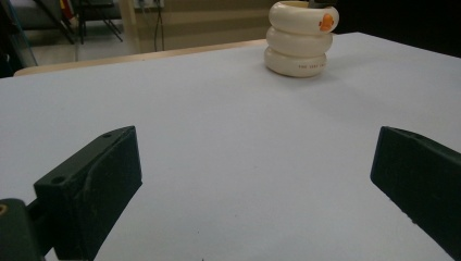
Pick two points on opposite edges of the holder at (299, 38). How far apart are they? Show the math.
Real size ≈ 10.0 cm
Opposite edges: (266, 32), (331, 45)
Size in pixels = √((331 − 266)² + (45 − 32)²) = 66 px
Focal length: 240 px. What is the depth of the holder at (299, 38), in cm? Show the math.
Depth = focal length × real size ÷ size in pixels = 240 × 10.0 ÷ 66 = 36.4 cm
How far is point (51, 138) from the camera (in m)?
0.225
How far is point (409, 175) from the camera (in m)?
0.081
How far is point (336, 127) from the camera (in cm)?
26.3
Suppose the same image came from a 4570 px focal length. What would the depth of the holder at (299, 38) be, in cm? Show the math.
Depth = focal length × real size ÷ size in pixels = 4570 × 10.0 ÷ 66 = 692.4 cm
